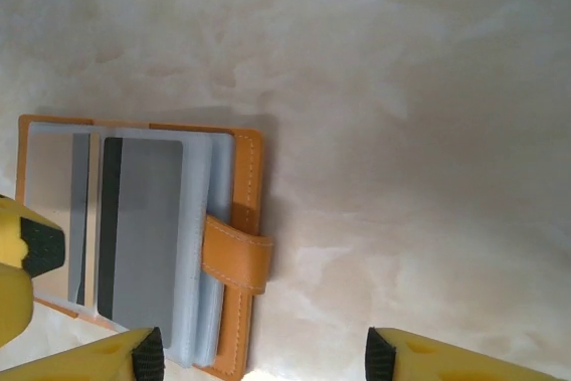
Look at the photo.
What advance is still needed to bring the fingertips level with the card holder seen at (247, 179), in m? 0.071
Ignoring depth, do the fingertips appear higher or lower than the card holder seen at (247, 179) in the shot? lower
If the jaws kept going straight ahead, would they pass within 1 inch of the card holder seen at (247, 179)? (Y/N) Y
